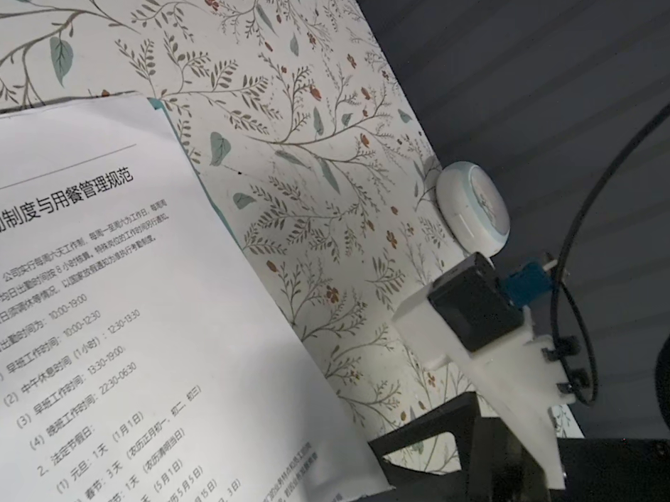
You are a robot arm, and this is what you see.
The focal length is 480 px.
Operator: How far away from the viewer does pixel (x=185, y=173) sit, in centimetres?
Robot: ~29.3 centimetres
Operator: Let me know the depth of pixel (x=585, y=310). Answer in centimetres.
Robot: ~71.5 centimetres
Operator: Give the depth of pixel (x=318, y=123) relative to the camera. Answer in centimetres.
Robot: ~46.5 centimetres
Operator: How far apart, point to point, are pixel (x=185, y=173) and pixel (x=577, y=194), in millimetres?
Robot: ~542 millimetres
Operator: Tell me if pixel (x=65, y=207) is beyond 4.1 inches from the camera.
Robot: yep
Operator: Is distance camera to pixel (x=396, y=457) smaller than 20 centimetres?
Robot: nope
